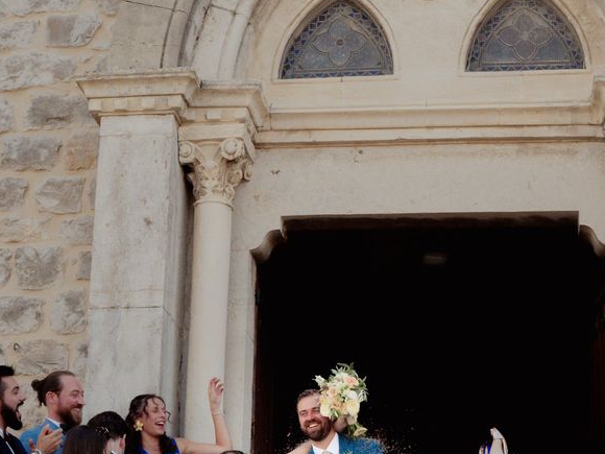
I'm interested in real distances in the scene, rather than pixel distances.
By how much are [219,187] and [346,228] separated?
0.91 meters

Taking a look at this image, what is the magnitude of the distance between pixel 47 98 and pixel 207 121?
1.08 meters

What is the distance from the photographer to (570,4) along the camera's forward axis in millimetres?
9091

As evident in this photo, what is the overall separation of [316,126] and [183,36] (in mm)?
975

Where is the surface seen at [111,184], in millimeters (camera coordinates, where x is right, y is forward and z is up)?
(-1114, 8658, 249)

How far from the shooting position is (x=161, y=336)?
8.29 meters

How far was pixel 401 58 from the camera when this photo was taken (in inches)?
361

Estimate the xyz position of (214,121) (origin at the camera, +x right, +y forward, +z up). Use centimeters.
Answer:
(-52, 885, 63)

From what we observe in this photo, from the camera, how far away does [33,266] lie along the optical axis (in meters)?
8.91

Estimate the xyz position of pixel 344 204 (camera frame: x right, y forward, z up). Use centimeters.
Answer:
(25, 897, 14)

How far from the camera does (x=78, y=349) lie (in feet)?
28.7

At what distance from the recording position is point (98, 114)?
880cm

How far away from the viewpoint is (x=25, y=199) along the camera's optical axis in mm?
9046

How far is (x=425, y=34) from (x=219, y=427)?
2.79 meters

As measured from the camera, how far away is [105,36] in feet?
30.1

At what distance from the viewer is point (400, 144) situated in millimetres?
9017

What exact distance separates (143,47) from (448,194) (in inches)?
79.4

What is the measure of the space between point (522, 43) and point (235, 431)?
9.67 ft
